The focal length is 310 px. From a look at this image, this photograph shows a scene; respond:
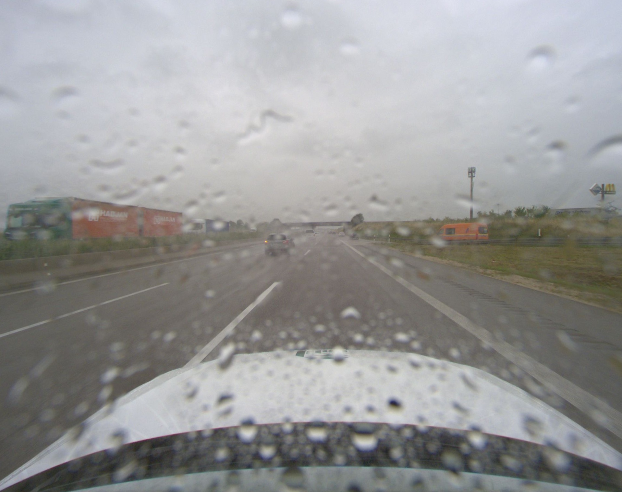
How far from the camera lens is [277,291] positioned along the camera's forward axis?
27.6ft

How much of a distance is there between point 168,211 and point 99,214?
10.6m

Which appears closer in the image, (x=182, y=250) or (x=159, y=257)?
(x=159, y=257)

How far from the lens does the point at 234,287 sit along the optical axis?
29.8 feet

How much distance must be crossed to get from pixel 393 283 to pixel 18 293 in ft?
34.6

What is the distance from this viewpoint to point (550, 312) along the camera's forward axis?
5.66m

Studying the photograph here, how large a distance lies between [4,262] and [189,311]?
806cm

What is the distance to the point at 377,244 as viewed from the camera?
36115 mm

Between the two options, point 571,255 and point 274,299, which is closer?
point 274,299

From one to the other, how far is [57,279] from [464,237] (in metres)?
35.2

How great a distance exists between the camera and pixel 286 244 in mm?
19771

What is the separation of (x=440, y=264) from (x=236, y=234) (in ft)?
91.6

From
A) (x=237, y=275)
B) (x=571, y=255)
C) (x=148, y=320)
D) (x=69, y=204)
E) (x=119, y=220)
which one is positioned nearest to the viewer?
(x=148, y=320)

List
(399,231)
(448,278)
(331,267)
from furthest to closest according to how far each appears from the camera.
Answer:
1. (399,231)
2. (331,267)
3. (448,278)

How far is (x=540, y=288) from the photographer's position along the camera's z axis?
26.2ft

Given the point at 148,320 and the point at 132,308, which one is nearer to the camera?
the point at 148,320

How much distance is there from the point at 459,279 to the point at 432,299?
3.10 metres

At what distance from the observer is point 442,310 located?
6167mm

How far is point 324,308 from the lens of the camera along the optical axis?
21.2 feet

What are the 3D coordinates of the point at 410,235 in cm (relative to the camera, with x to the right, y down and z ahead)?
(1865, -191, 5826)

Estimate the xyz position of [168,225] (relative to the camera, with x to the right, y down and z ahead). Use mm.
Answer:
(-15269, -2248, 34210)

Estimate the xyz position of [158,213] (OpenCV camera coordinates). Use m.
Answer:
(-15.52, -3.33, 32.22)

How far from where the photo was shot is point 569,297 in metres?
6.89
